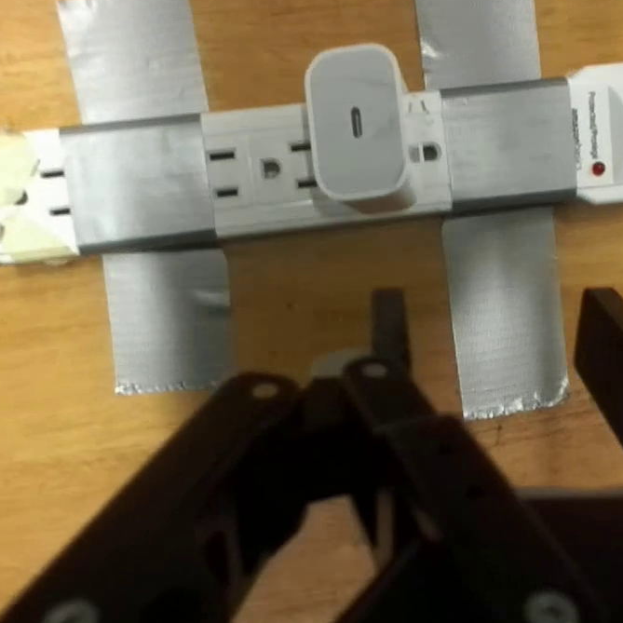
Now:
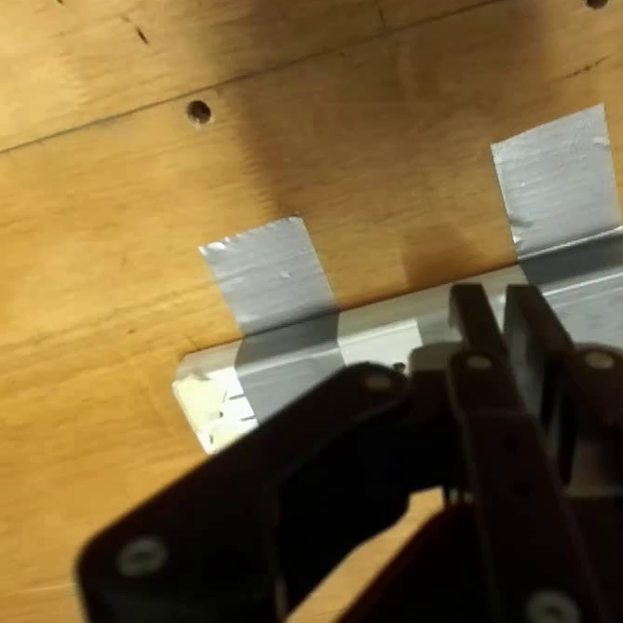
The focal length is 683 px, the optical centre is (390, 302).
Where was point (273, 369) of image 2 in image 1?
[109, 142]
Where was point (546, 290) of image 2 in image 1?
[456, 95]
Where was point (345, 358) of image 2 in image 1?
[205, 140]
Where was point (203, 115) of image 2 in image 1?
out of view
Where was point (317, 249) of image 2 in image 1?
[198, 36]
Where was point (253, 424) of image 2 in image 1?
[66, 218]
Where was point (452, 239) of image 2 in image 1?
hidden
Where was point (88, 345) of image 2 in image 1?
out of view
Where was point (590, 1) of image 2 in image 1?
out of view
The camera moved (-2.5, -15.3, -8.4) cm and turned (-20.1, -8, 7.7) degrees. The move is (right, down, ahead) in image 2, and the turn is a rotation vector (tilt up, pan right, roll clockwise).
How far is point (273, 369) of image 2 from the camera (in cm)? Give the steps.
In image 1: (109, 142)
Lens distortion: small
With the camera's turn undone = (109, 142) rotated by (20.1, 8, -7.7) degrees = (146, -89)
Parallax in y = -89 - 369 = -458 px
Pixels from centre = -89 - 302 = -391 px
Depth = (focal length * move down - pixels from centre * move ahead) / parallax = (683 * (-15.3) - (-391) * (-8.4)) / (-458) = (-10449.9 - 3284.4) / (-458) = -13734.3 / (-458) = 30.0 cm
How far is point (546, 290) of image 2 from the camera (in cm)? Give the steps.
In image 1: (456, 95)
Lens distortion: small
With the camera's turn undone = (456, 95) rotated by (20.1, 8, -7.7) degrees = (525, -238)
Parallax in y = -238 - 290 = -528 px
Pixels from centre = -238 - 302 = -540 px
Depth = (focal length * move down - pixels from centre * move ahead) / parallax = (683 * (-15.3) - (-540) * (-8.4)) / (-528) = (-10449.9 - 4536) / (-528) = -14985.9 / (-528) = 28.4 cm
